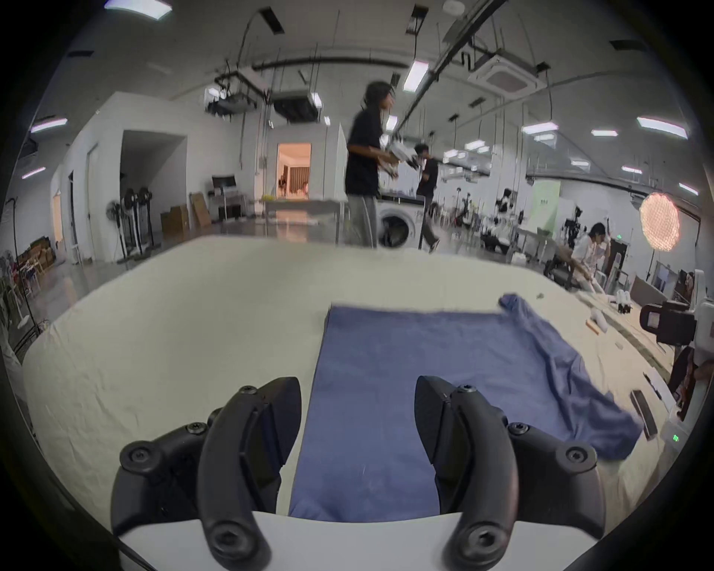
[request] Need depth of pixel <244, 265> from the camera.
[reply] Around 646 millimetres
[request] Need depth of pixel <281, 188> from the camera.
[reply] Around 6295 millimetres
[request] Need depth of pixel <266, 127> from the camera.
[reply] Around 5012 millimetres
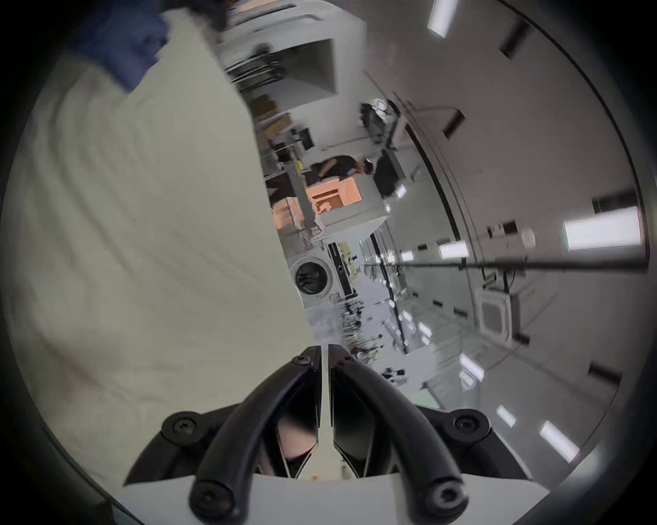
[request] Need depth of pixel <467, 274> from the camera.
[reply] Around 5933 millimetres
[request] Need depth of pixel <465, 336> from the camera.
[reply] Around 5874 millimetres
[request] Need depth of pixel <258, 200> from the camera.
[reply] Around 772 millimetres
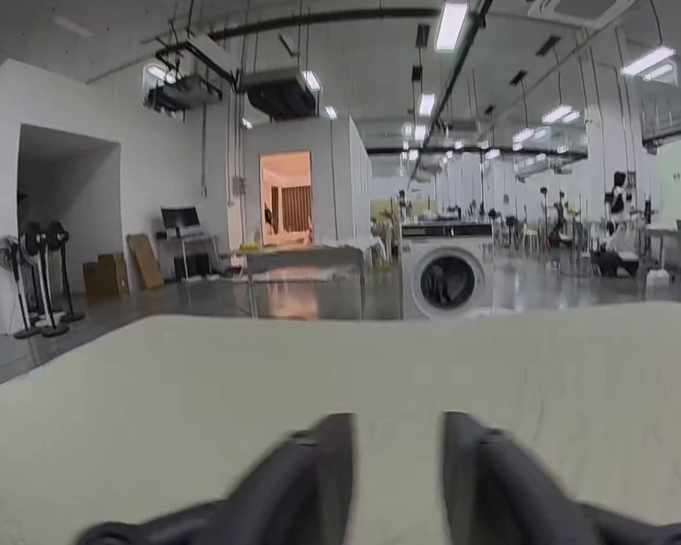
[request] Need depth of pixel <196, 278> from the camera.
[reply] Around 5741 millimetres
[request] Need depth of pixel <125, 424> from the camera.
[reply] Around 482 millimetres
[request] Need depth of pixel <230, 75> from the camera.
[reply] Around 5446 millimetres
